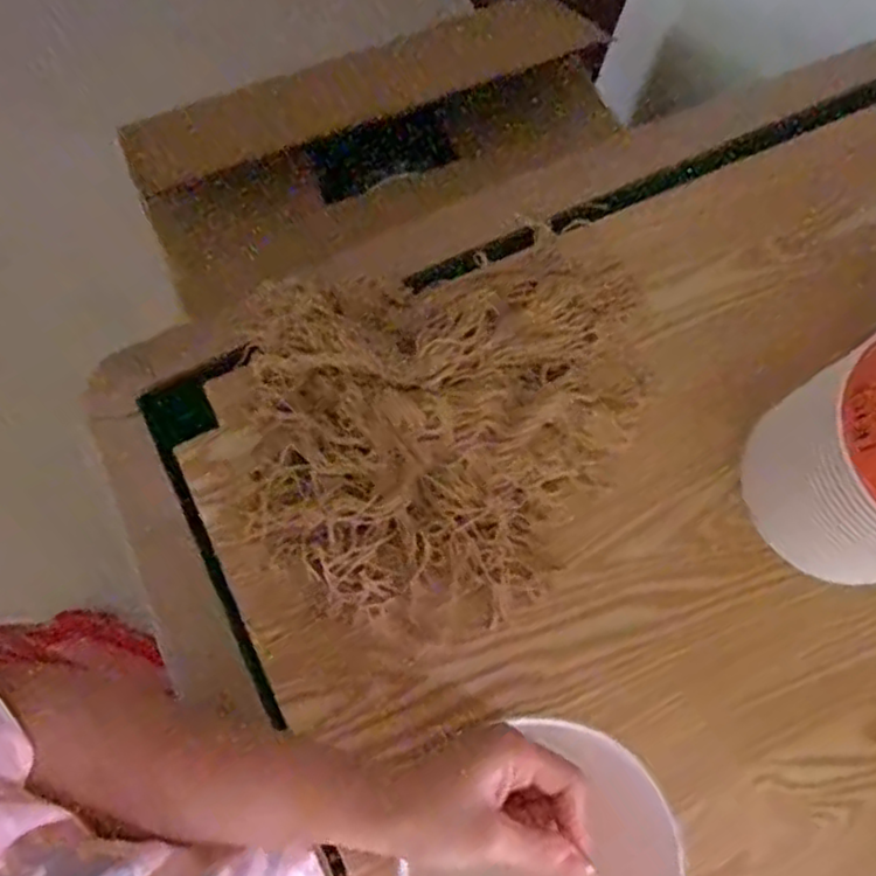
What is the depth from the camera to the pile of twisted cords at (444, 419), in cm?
62.5
